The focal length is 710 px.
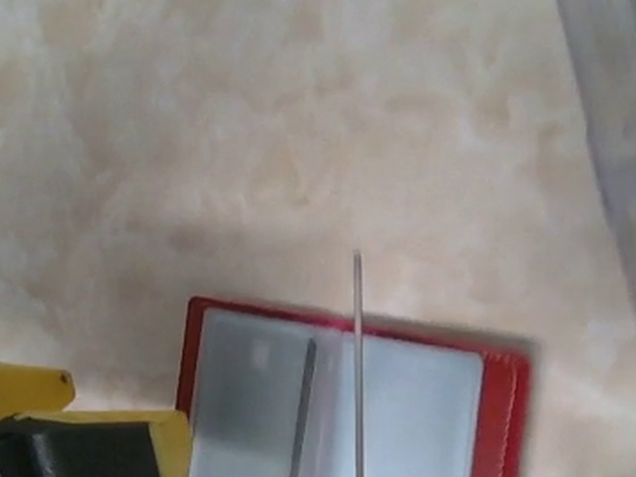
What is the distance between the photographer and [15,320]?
0.416m

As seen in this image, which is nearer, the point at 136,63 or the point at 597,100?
the point at 597,100

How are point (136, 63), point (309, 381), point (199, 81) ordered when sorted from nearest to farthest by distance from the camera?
1. point (309, 381)
2. point (199, 81)
3. point (136, 63)

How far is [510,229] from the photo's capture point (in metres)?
0.225

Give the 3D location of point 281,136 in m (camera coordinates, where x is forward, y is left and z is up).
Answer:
(0.296, 0.015, 0.041)

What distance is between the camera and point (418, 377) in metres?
0.238

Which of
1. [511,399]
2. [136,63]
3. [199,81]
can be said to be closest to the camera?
[511,399]

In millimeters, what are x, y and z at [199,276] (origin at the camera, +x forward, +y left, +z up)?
(318, 53, -17)

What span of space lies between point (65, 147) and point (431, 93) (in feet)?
0.768

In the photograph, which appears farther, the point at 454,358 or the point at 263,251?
the point at 263,251

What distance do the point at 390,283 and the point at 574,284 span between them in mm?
68

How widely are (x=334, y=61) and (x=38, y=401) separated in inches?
7.78

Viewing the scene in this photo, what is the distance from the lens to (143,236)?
13.68 inches

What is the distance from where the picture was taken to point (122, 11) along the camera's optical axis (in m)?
0.382

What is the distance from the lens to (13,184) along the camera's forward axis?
0.435 m

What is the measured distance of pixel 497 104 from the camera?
0.769 ft

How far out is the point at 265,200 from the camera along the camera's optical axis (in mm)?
298

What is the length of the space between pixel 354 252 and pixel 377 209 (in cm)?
1.8

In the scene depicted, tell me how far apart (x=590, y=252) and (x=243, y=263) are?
0.482 feet

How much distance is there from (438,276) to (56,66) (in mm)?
282

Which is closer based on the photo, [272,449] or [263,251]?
[272,449]

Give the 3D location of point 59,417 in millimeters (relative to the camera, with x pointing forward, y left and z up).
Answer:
(218, 80, -56)

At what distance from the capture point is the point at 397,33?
0.265 meters
